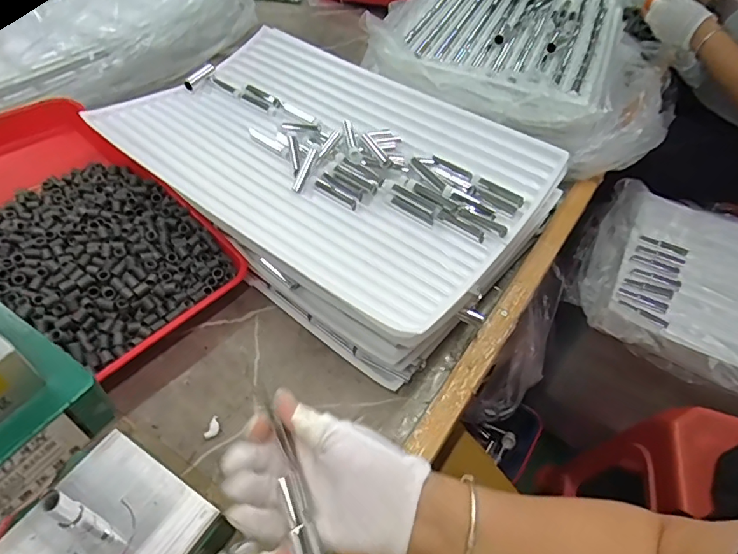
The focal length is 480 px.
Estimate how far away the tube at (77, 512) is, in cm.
32.3
